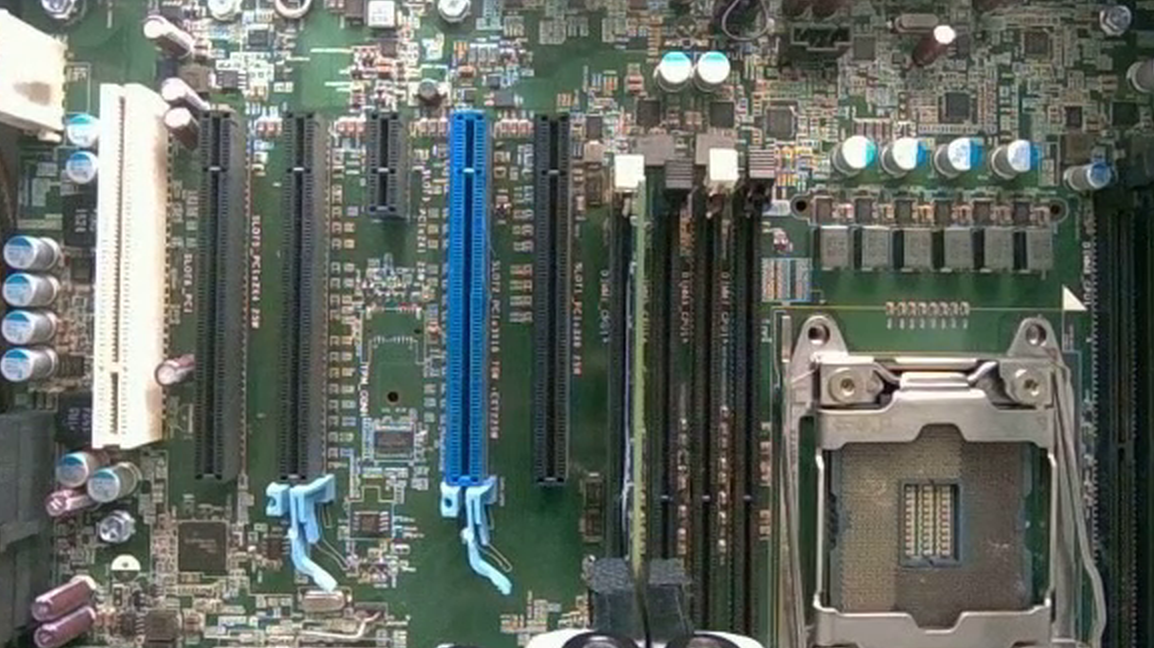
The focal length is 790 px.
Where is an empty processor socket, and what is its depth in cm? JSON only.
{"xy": [933, 503], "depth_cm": 20.0}
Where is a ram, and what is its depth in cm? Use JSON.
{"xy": [643, 383], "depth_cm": 19.5}
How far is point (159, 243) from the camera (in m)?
0.195
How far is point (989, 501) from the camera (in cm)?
19.9
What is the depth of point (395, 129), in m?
0.193
